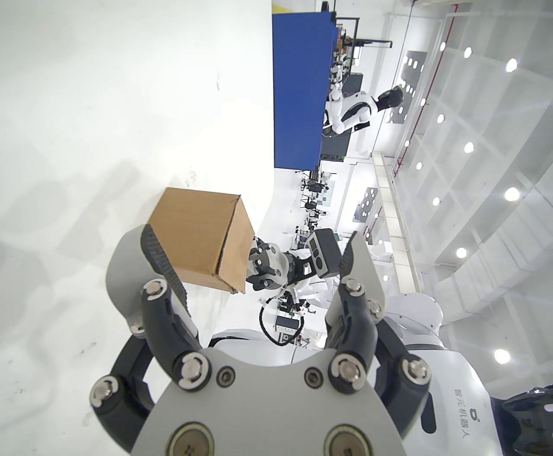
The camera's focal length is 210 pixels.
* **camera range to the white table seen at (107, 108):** 0.14m
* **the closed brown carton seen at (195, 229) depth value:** 0.18m
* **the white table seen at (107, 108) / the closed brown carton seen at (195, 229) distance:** 0.11m
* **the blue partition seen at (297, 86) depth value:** 0.83m
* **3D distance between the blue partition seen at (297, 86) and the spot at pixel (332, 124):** 1.43m
